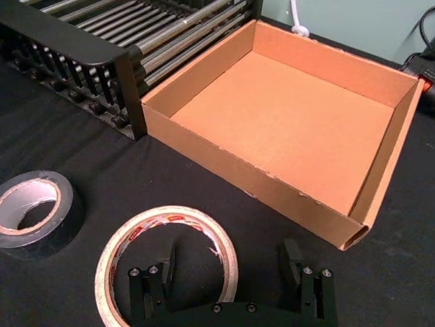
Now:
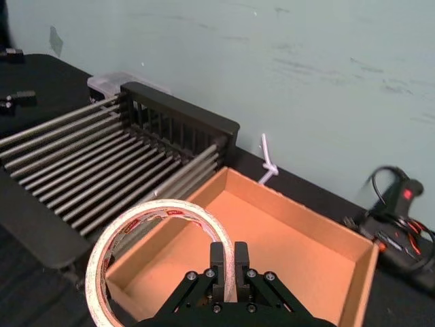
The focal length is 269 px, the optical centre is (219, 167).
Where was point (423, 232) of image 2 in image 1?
out of view
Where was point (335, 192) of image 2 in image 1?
[371, 53]
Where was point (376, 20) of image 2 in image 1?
out of view
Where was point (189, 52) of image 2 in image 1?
out of view
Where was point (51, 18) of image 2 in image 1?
out of view
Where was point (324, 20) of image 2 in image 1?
out of view
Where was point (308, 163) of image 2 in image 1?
[344, 21]
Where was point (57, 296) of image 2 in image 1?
[96, 133]
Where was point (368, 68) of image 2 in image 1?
out of view
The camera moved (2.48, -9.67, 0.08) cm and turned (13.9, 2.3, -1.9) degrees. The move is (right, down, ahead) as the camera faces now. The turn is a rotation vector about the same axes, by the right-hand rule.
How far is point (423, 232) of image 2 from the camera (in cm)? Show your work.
Same point in image 1: out of view, so can't triangulate
Depth by eye ≈ 34.1 cm
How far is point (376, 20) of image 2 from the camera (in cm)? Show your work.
Same point in image 1: out of view, so can't triangulate
Depth by eye ≈ 28.4 cm
